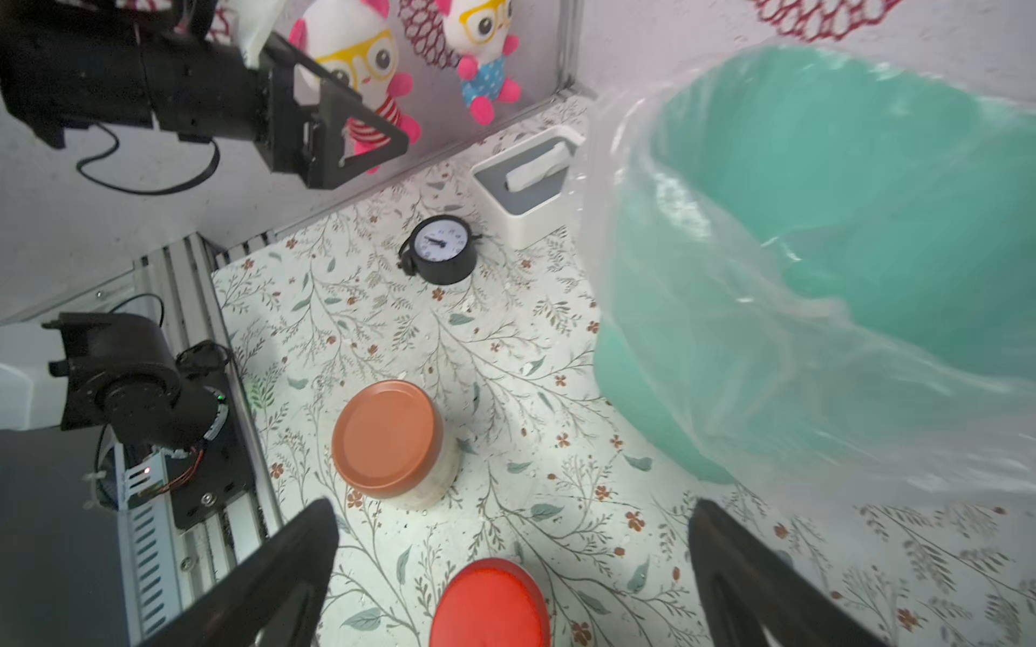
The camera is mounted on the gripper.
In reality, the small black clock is 0.096 m wide.
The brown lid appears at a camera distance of 0.280 m.
